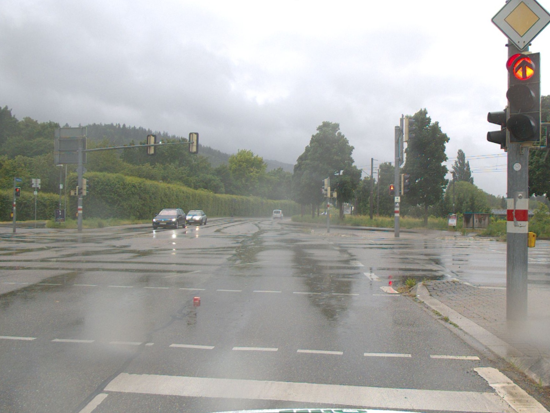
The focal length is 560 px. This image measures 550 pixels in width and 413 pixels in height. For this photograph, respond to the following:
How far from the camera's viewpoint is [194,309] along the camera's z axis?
832cm

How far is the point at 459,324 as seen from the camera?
723 cm

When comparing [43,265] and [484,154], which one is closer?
[484,154]

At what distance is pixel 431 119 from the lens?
44805mm

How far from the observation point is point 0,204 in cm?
4913

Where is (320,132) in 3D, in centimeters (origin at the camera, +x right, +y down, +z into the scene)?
(433, -675, 5305)

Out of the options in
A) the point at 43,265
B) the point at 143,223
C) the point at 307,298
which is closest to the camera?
the point at 307,298

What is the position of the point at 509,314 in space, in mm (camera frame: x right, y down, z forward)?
(3249, 1424, 7584)

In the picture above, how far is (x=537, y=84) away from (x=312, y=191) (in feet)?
156

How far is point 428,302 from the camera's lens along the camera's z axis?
351 inches

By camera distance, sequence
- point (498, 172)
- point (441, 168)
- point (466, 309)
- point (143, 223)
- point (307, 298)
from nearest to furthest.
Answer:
point (498, 172) → point (466, 309) → point (307, 298) → point (441, 168) → point (143, 223)

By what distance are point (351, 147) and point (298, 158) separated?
11.8m

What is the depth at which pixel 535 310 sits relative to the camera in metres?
7.75

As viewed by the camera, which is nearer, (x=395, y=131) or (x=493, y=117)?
(x=493, y=117)

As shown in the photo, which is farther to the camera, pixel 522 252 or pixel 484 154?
pixel 522 252

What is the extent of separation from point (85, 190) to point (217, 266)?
27.3 metres

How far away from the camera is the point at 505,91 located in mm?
7616

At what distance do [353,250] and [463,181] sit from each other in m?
12.2

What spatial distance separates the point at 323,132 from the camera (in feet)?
173

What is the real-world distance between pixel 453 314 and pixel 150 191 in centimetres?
4979

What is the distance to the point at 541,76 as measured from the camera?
283 inches

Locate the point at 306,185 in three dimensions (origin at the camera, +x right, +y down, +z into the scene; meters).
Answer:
(3.06, -1.97, 54.42)

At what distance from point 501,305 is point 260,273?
6.38 m
